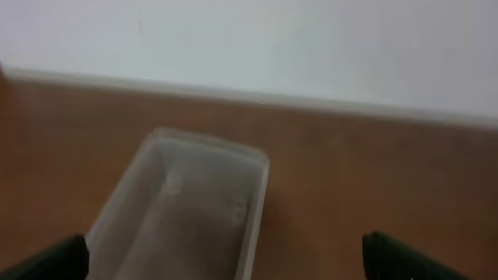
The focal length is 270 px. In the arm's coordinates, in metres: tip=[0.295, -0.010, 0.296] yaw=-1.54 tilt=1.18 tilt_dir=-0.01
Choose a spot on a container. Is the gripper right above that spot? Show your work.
Container: at (171, 239)
Spot straight below the gripper: below the picture
Offset right in the picture: about -0.067 m
Offset up in the picture: about 0.128 m
Picture right, in the arm's axes = (cos(yaw), sin(yaw)) = (cos(-1.54), sin(-1.54)) = (0.031, -1.000)
Picture up, in the arm's axes = (-sin(yaw), cos(yaw)) = (1.000, 0.031)
Move = offset right * picture right + offset up * picture up = -0.067 * (0.031, -1.000) + 0.128 * (1.000, 0.031) = (0.126, 0.071) m
Target = tip + move = (0.295, -0.010) + (0.126, 0.071) = (0.421, 0.061) m
Distance to move = sqrt(0.126^2 + 0.071^2) = 0.145 m
Lined up (within 0.02 m)? 0.145 >= 0.02, so no
